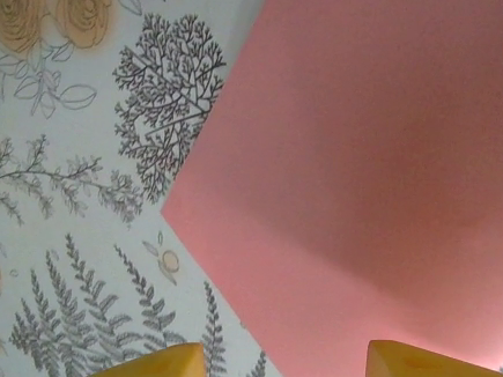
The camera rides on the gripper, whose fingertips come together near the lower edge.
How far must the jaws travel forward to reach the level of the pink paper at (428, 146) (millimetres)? 24 mm
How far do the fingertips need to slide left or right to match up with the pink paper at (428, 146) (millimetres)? 31 mm to the right
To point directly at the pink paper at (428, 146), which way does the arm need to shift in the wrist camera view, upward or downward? up
